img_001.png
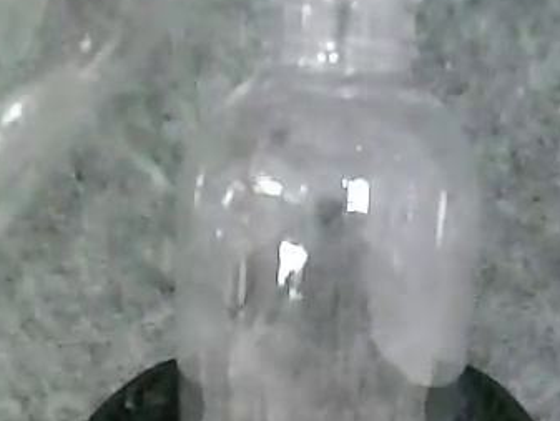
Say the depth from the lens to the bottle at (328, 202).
about 117 millimeters
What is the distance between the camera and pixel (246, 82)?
about 117 millimeters
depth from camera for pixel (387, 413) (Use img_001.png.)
about 128 millimeters
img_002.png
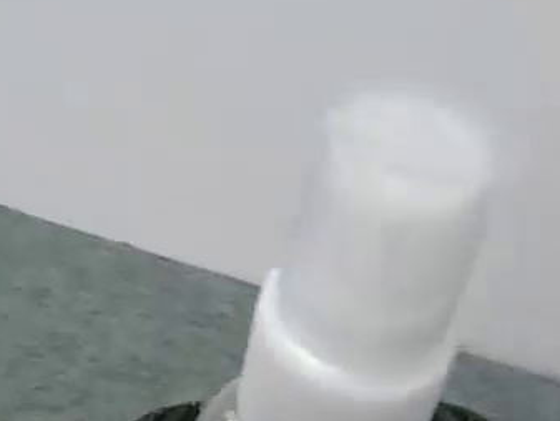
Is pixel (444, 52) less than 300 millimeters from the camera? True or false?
false
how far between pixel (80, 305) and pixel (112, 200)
about 90 millimeters
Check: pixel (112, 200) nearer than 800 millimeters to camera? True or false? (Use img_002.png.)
true
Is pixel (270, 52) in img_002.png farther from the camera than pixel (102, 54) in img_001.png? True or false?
true
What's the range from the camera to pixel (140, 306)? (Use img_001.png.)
about 129 millimeters
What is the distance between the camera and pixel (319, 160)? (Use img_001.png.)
about 115 millimeters
